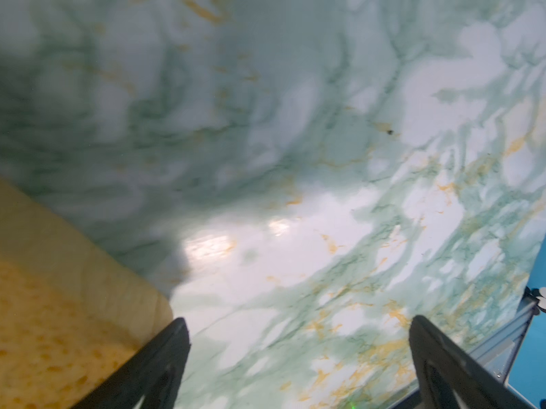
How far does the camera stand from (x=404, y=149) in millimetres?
136

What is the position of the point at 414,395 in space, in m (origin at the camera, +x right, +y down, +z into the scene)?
(0.176, 0.222, 0.273)

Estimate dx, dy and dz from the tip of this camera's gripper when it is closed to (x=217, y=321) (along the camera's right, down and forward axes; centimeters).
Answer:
(-3.9, 1.2, 3.6)

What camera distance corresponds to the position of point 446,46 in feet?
0.396

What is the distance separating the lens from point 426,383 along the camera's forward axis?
7.8cm

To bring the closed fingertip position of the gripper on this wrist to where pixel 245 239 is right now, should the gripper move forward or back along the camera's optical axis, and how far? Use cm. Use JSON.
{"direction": "forward", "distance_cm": 2.4}

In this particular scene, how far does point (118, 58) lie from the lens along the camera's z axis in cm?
8.0

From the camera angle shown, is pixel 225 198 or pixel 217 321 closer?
pixel 225 198

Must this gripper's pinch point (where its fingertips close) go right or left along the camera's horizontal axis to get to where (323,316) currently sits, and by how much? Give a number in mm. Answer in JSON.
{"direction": "right", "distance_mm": 28}

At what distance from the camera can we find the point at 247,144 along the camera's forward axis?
0.340ft

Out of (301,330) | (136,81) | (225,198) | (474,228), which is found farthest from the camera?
(474,228)

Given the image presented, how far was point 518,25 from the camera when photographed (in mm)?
133

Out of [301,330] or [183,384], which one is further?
[301,330]

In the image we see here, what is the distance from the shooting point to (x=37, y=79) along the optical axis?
7.6cm

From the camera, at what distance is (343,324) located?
173 mm

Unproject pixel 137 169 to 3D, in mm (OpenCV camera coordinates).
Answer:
(-52, -13, 93)

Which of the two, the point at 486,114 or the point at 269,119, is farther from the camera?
the point at 486,114

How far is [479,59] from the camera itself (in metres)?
0.132

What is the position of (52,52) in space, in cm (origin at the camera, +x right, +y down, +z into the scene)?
(-6.7, -4.3, 7.5)

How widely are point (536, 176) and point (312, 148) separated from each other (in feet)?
0.850

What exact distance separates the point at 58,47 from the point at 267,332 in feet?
0.505

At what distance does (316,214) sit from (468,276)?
21.0 cm

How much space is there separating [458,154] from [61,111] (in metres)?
0.215

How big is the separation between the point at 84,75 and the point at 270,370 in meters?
0.178

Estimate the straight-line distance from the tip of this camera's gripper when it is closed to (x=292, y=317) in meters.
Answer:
0.060

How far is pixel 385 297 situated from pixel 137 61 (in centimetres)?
20.6

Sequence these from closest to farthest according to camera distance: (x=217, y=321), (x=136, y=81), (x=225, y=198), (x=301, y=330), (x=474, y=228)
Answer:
(x=136, y=81) < (x=225, y=198) < (x=217, y=321) < (x=301, y=330) < (x=474, y=228)
